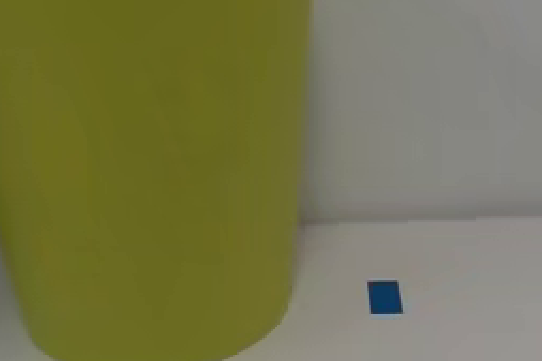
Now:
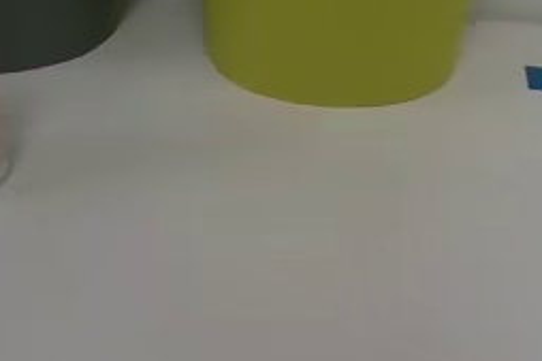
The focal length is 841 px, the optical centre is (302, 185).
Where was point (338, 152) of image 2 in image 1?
out of view
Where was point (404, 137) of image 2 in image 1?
out of view
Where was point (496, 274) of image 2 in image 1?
out of view
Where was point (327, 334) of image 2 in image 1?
out of view
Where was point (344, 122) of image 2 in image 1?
out of view
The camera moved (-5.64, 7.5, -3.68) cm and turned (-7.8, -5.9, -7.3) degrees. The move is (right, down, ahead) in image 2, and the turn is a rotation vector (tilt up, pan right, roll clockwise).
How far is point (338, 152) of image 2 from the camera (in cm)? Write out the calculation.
Match in image 1: out of view, so can't triangulate
Estimated depth ~ 44.1 cm
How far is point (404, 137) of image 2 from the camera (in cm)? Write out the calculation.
Match in image 1: out of view, so can't triangulate
Estimated depth ~ 45.9 cm
